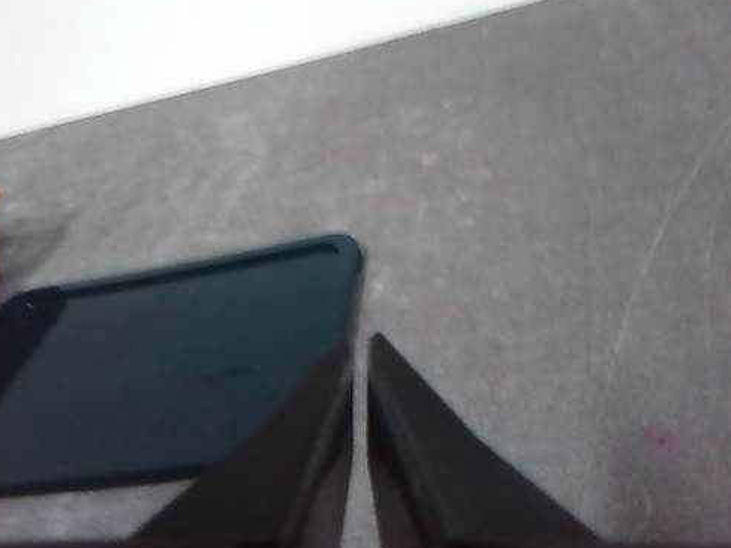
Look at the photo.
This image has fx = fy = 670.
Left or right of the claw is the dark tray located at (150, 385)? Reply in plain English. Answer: I'd say left.
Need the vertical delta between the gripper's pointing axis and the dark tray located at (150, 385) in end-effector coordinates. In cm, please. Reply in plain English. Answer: Just 15.6 centimetres down.
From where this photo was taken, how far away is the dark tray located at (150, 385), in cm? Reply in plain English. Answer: Depth: 36.6 centimetres.
